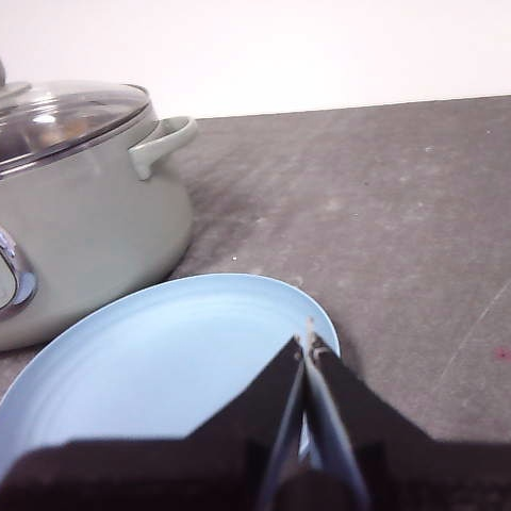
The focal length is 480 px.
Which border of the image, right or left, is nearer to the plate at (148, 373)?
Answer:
Left.
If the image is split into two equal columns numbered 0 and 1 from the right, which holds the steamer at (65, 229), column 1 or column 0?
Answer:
Column 1.
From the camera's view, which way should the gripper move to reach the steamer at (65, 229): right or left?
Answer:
Left.
